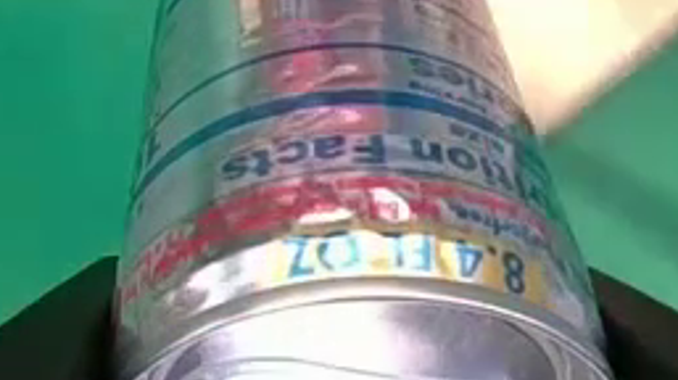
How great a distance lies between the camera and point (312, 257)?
7.5 cm

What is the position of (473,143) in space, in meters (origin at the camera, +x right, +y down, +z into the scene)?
(0.013, -0.005, 0.088)

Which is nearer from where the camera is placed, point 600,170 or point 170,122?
point 170,122

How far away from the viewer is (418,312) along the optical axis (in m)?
0.076

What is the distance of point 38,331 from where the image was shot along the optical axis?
0.080m

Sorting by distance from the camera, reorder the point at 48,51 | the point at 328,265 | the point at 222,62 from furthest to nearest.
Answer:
1. the point at 48,51
2. the point at 222,62
3. the point at 328,265

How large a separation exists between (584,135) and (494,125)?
8.93 inches

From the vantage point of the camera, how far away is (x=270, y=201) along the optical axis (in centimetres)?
7.9

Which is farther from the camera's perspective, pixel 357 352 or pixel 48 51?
pixel 48 51

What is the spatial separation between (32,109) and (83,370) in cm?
24.9

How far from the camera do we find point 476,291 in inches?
3.02

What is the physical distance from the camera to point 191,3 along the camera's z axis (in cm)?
10.8

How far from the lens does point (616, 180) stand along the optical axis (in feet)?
1.020

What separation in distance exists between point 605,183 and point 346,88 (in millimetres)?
241

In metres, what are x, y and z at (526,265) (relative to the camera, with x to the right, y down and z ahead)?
(0.017, 0.007, 0.081)

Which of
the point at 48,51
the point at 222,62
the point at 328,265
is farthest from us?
the point at 48,51

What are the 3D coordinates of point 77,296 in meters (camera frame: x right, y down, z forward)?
(-0.028, 0.011, 0.089)

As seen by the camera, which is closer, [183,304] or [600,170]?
[183,304]

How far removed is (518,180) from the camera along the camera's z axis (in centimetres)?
8.8

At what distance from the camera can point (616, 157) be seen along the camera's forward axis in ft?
1.015

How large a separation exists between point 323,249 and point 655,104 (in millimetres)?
258
